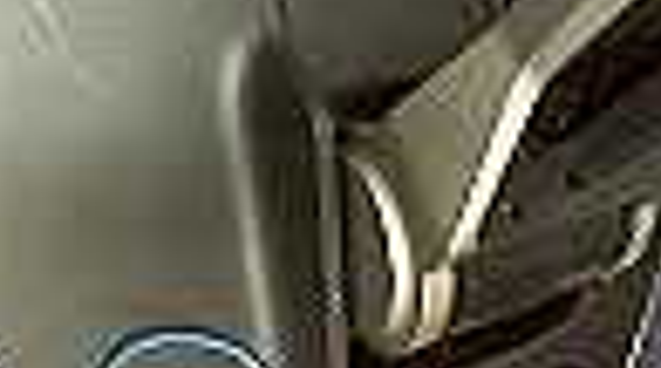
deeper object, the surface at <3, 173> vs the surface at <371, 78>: the surface at <371, 78>
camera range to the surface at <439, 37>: 16.4 inches
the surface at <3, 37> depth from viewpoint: 11.2 inches
